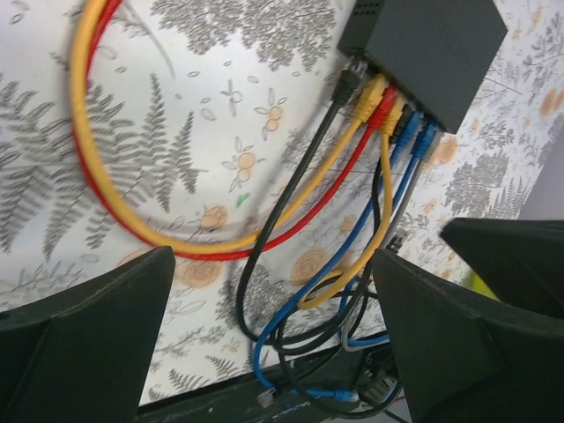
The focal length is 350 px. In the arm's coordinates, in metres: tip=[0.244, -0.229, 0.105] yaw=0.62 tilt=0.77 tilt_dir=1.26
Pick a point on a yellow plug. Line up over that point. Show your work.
Yellow plug: pixel (371, 97)
Going straight down, the gripper lands at: (185, 195)
Gap right in the picture ~ 0.138 m
Gap up in the picture ~ 0.050 m
Picture right, in the arm's axes = (cos(yaw), sin(yaw)) = (cos(0.62), sin(0.62)) = (0.814, 0.581)
Picture up, in the arm's axes = (-sin(yaw), cos(yaw)) = (-0.581, 0.814)
Move = gap right * picture right + gap up * picture up = 0.138 * (0.814, 0.581) + 0.050 * (-0.581, 0.814) = (0.083, 0.121) m
New position = tip + move = (0.244, -0.229) + (0.083, 0.121) = (0.327, -0.108) m
Length of the move = sqrt(0.083**2 + 0.121**2) = 0.147 m
Lined up to begin with (within 0.02 m)? 0.147 >= 0.02, so no
